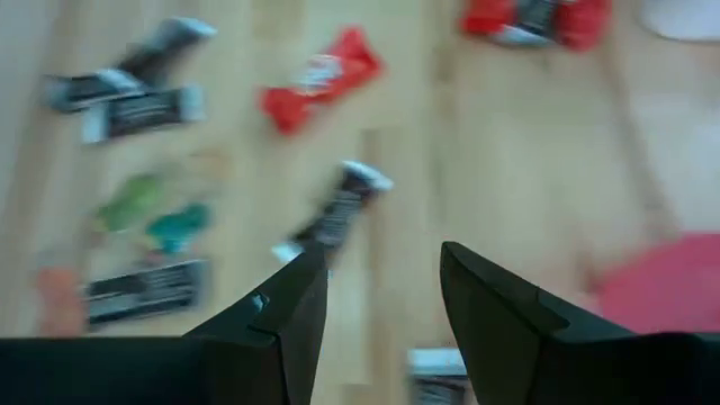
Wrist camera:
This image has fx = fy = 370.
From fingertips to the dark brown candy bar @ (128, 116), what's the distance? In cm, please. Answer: Estimated at 23.5 centimeters.
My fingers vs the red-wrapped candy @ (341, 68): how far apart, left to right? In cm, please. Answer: 2.1 centimeters to the left or so.
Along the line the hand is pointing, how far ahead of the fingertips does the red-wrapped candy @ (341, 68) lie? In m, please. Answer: Estimated 0.159 meters.
